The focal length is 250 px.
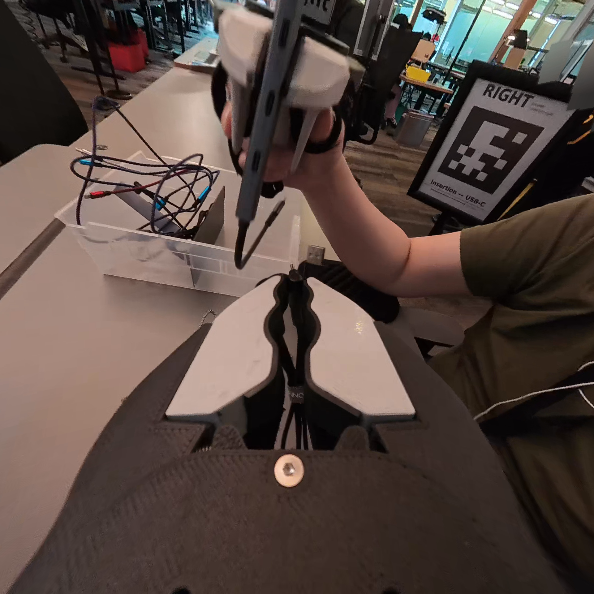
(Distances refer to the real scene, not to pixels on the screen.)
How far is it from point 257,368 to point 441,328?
63.4 cm

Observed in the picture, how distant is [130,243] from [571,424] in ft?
1.787

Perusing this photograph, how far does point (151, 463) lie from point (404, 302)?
1624mm

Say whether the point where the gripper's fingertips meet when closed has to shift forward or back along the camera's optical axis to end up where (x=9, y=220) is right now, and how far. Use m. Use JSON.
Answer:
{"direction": "forward", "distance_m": 0.255}

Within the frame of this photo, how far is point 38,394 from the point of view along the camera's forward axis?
256mm

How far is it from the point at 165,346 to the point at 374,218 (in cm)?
31.9

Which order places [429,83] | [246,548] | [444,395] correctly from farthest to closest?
[429,83] → [444,395] → [246,548]

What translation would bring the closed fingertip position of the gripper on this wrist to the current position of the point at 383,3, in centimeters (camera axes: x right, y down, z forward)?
(44.1, -148.9, 113.0)

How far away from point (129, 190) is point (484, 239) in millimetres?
480

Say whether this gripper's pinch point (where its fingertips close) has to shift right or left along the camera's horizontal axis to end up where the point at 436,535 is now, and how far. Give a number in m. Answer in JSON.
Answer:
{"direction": "right", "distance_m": 0.024}

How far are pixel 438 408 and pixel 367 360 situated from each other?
2.2 cm

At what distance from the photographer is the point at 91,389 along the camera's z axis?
0.885ft

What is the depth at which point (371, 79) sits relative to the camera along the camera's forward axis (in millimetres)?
1761

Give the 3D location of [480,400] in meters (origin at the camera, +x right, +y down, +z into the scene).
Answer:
(0.258, 0.146, 0.351)

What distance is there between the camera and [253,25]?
10.1 cm

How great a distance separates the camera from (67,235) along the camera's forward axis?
40.3 cm

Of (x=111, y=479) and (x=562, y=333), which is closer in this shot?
(x=111, y=479)

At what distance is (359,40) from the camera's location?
132.7 cm

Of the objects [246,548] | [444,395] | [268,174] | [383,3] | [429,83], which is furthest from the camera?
[429,83]

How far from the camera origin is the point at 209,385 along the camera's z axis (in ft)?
0.234

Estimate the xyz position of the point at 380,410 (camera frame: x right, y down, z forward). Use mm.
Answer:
(22, 29, 65)

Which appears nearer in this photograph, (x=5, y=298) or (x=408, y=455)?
(x=408, y=455)

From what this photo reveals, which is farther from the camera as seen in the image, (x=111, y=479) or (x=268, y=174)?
(x=268, y=174)

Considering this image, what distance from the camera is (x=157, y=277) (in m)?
0.369

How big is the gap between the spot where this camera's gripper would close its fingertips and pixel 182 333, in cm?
25.0

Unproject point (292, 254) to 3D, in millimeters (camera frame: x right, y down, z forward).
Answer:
(-7, -70, 410)

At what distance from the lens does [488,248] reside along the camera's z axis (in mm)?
327
